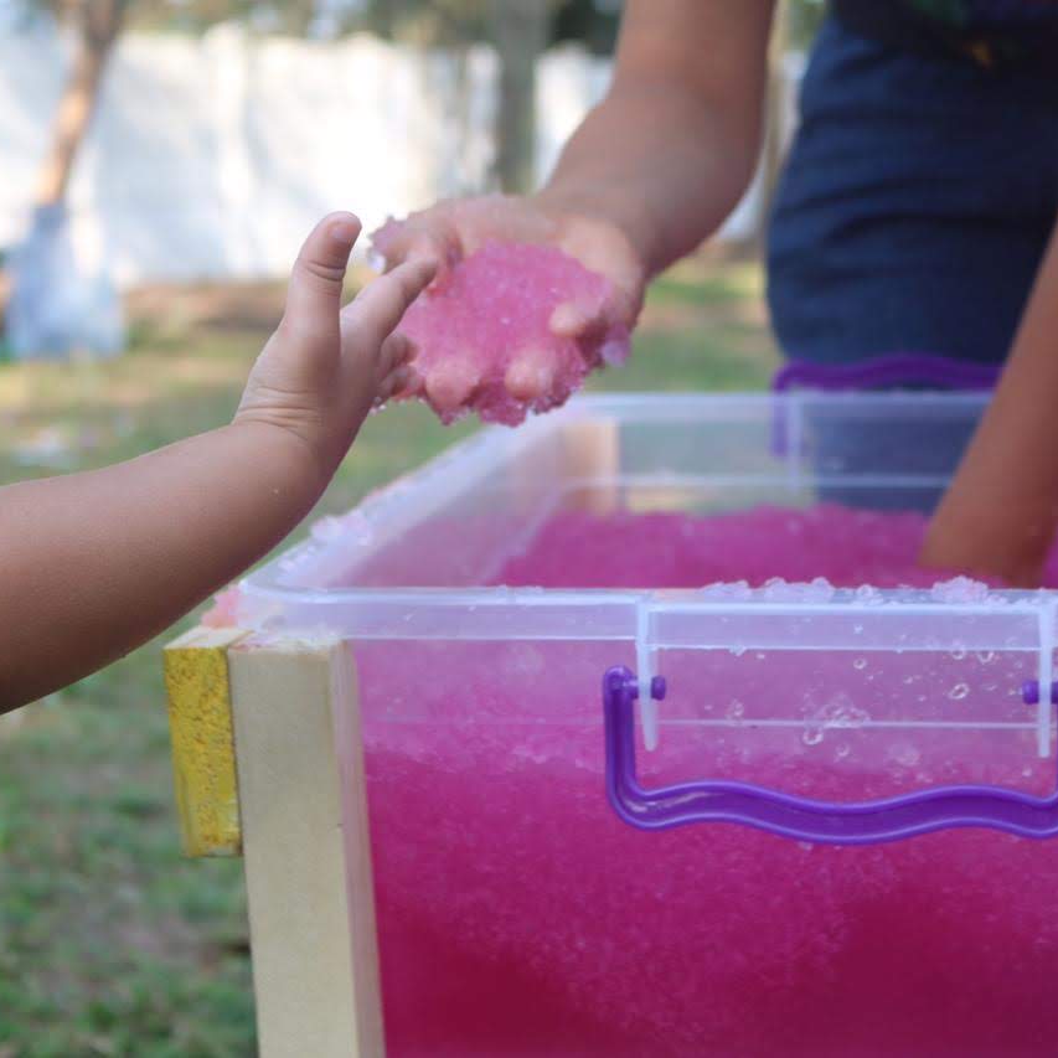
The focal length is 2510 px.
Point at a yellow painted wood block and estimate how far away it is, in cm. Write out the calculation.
Location: (204, 741)
Opposite edges: (197, 628), (210, 855)
Apparent size = √((210 - 197)² + (855 - 628)²) = 227 px
True size ≈ 7.9 cm
Depth = focal length · true size / apparent size = 2510 · 7.9 / 227 = 87.4 cm
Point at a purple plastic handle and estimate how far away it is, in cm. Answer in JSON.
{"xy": [845, 814], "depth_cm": 84.4}
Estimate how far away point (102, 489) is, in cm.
82.4
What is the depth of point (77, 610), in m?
0.81
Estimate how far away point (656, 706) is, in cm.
87.6
